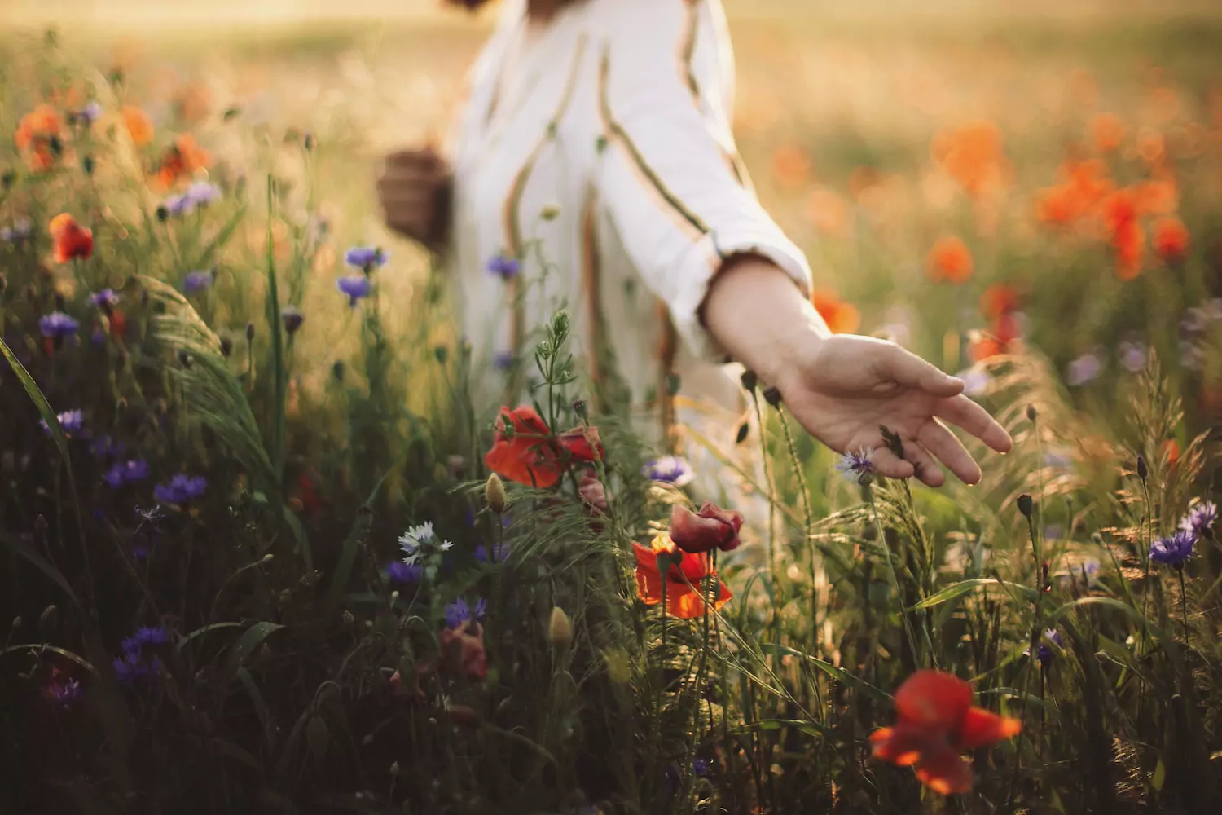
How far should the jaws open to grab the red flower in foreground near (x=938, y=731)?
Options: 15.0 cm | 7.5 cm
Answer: 7.5 cm
